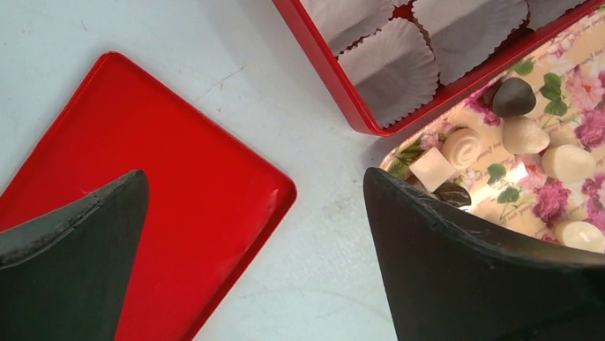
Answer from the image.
Does the end effector need a leftward or rightward shift to align with the red lid at pixel column 128, row 128?
left

Which way should I jog the tool to line it up with the red box at pixel column 343, row 94, left or right?
right

Project the fingertip-to-red box at pixel column 343, row 94 vector onto the approach axis: how long is it? In cm, please. Just the number.
11.7

how far do I still have to push forward to be even with the red lid at pixel column 128, row 128
In cm, please. Just the number.
12.4

How far is the fingertip position from the tray at pixel column 525, row 201? In cm, please. Just the number.
28.7

To grab the chocolate at pixel column 514, row 100, do I steer left or right?
right

